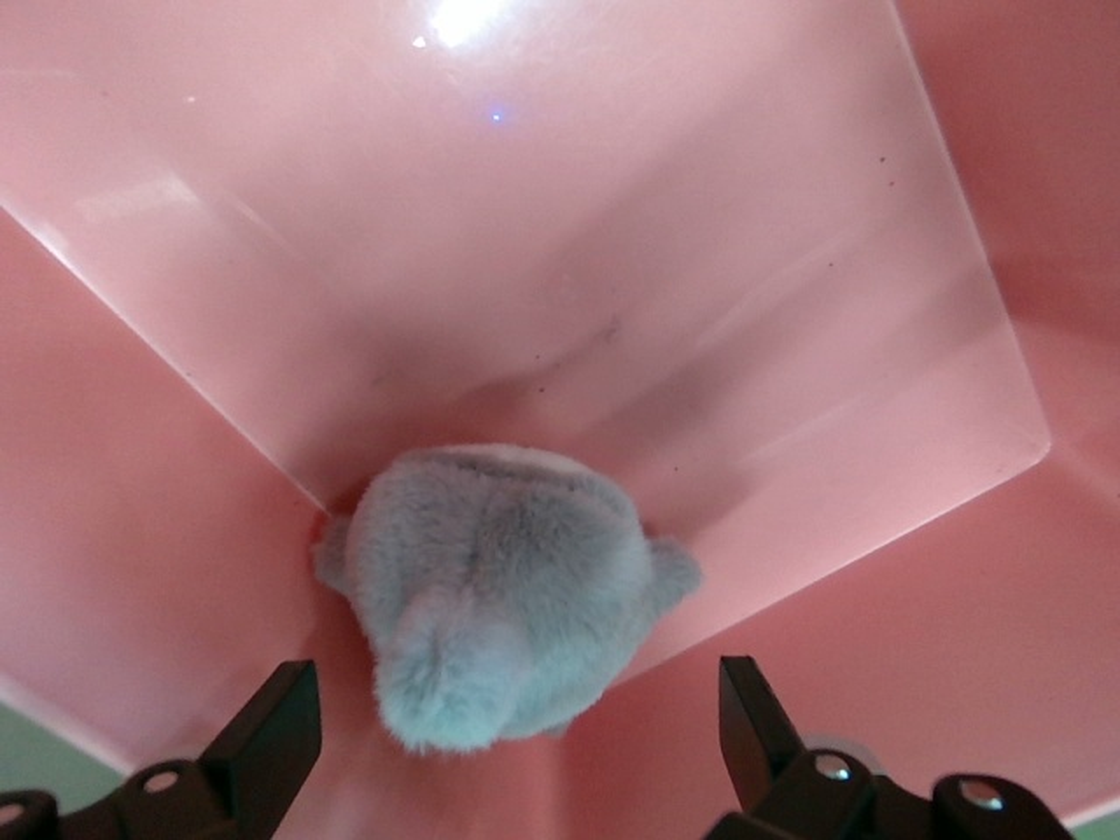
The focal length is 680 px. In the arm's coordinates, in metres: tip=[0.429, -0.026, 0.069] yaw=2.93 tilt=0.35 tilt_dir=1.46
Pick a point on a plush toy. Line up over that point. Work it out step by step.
Plush toy: pixel (503, 578)
Spot straight below the gripper: (519, 669)
Offset right in the picture ≈ -0.003 m
Offset up in the picture ≈ 0.023 m
Picture right, in the arm's axes = (cos(yaw), sin(yaw)) = (cos(2.93), sin(2.93)) = (-0.978, 0.210)
Picture up, in the arm's axes = (-sin(yaw), cos(yaw)) = (-0.210, -0.978)
Move = offset right × picture right + offset up × picture up = -0.003 × (-0.978, 0.210) + 0.023 × (-0.210, -0.978) = (-0.002, -0.023) m
Target = tip + move = (0.429, -0.026) + (-0.002, -0.023) = (0.427, -0.049) m
Length of the move = √((-0.002)² + (-0.023)²) = 0.023 m
Lined up before the move (within 0.02 m)? 0.023 ≥ 0.02, so no
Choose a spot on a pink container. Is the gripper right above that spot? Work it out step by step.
Pink container: pixel (767, 258)
Spot straight below the gripper: (519, 669)
Offset right in the picture ≈ 0.075 m
Offset up in the picture ≈ 0.081 m
Picture right, in the arm's axes = (cos(yaw), sin(yaw)) = (cos(2.93), sin(2.93)) = (-0.978, 0.210)
Picture up, in the arm's axes = (-sin(yaw), cos(yaw)) = (-0.210, -0.978)
Move = offset right × picture right + offset up × picture up = 0.075 × (-0.978, 0.210) + 0.081 × (-0.210, -0.978) = (-0.090, -0.063) m
Target = tip + move = (0.429, -0.026) + (-0.090, -0.063) = (0.339, -0.089) m
Length of the move = √((-0.090)² + (-0.063)²) = 0.110 m
Lined up (within 0.02 m)? 0.110 ≥ 0.02, so no
